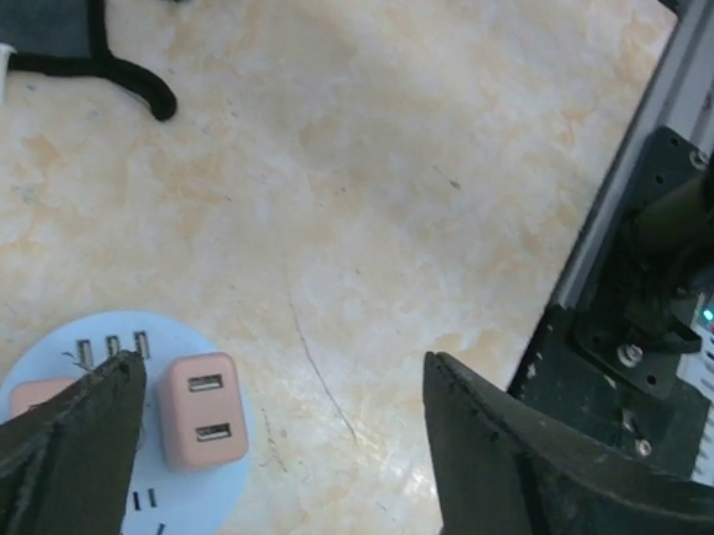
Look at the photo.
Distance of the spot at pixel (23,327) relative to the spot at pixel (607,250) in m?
0.339
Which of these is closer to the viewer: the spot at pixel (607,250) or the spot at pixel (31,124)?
spot at pixel (31,124)
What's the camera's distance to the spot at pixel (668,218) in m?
0.387
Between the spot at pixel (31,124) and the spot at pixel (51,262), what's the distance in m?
0.077
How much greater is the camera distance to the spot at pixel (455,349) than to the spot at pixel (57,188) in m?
0.055
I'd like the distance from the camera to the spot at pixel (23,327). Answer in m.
0.272
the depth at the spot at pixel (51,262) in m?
0.287
